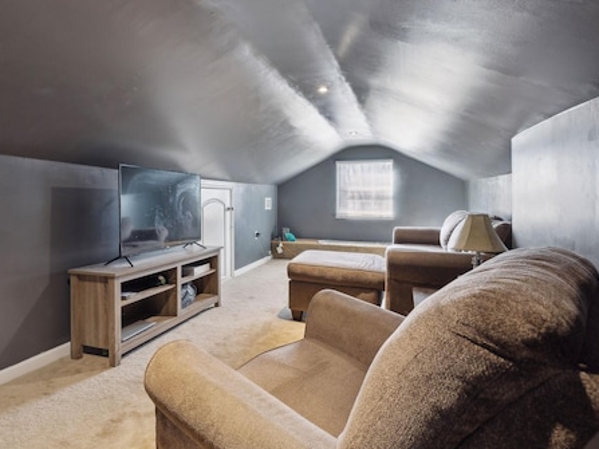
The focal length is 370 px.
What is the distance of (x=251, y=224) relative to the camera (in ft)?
19.5

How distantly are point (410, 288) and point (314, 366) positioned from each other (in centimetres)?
163

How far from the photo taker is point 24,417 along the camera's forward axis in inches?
69.1

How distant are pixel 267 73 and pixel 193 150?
111 centimetres

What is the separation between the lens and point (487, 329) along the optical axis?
0.66 metres

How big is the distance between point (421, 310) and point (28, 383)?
7.88 ft

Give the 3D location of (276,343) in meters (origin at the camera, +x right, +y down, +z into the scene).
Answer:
(-0.19, 0.91, 2.90)

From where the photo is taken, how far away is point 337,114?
173 inches

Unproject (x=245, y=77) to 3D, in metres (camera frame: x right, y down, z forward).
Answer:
(-0.42, -1.13, 2.76)

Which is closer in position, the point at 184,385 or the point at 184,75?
the point at 184,385

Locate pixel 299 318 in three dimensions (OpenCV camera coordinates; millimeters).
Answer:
(-24, 854, 3477)

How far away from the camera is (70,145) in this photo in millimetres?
2278

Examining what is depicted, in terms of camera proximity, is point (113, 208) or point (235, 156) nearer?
point (113, 208)

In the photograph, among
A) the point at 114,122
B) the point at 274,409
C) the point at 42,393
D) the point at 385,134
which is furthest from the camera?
the point at 385,134

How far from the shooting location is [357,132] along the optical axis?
18.4 ft

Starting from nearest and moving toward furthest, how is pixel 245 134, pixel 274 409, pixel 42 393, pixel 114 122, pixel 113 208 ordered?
pixel 274 409 → pixel 42 393 → pixel 114 122 → pixel 113 208 → pixel 245 134

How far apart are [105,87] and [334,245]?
5.08m

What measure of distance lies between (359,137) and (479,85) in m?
4.14

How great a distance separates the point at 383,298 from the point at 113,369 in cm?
213

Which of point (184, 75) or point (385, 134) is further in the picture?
point (385, 134)

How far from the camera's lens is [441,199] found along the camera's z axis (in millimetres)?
6770

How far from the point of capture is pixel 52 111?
6.28 feet

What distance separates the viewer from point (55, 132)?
207 cm
